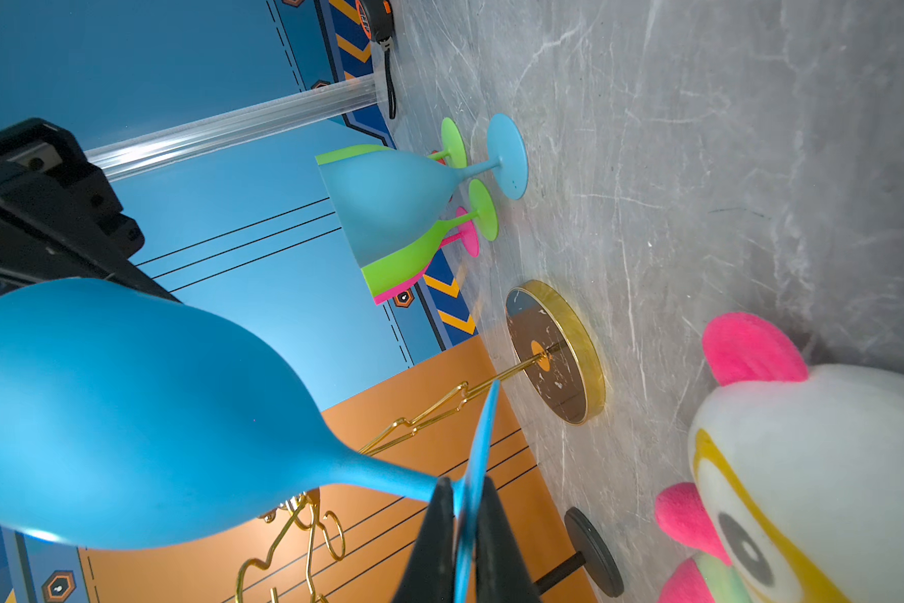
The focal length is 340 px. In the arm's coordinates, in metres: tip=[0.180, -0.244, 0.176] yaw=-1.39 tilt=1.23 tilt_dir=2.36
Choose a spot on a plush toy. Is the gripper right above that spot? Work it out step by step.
Plush toy: at (822, 507)
Going straight down, the gripper lands at: (856, 285)
Gap right in the image ≈ 0.043 m (measured parallel to the ground, though from here the point appears left of the landing spot)
Gap up in the image ≈ -0.007 m
Image right, in the arm's axes = (cos(yaw), sin(yaw)) = (cos(-1.39), sin(-1.39)) = (0.180, -0.984)
Image up, in the arm's axes = (-sin(yaw), cos(yaw)) = (0.984, 0.180)
Move = gap right × image right + gap up × image up = 0.043 × (0.180, -0.984) + (-0.007) × (0.984, 0.180) = (0.001, -0.044) m
Goal = tip + move = (0.180, -0.244) + (0.001, -0.044) = (0.181, -0.288) m
Distance to move = √(0.001² + (-0.044)²) = 0.044 m
Lined up (within 0.02 m)? 0.044 ≥ 0.02, so no
